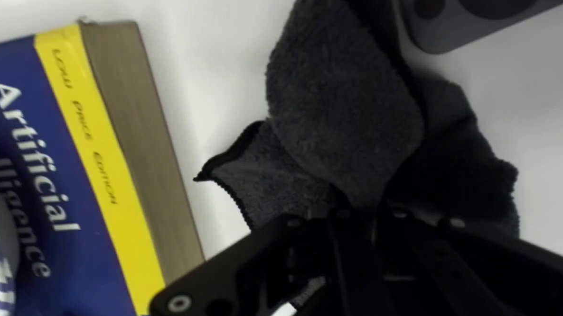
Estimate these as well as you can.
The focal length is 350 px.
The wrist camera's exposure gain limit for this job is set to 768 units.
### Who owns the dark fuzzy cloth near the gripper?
I can't tell from the photo who owns the cloth.

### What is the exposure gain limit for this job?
768 units

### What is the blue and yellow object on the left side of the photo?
A thick book

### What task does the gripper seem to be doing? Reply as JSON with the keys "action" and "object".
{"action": "grasping or handling", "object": "dark grey cloth"}

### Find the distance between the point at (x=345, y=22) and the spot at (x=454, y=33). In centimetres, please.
6.4 cm

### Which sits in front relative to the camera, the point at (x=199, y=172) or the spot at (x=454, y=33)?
the spot at (x=454, y=33)

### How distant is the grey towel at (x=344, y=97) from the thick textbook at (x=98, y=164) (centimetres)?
12.1 cm

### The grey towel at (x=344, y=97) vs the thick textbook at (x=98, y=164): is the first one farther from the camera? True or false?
false

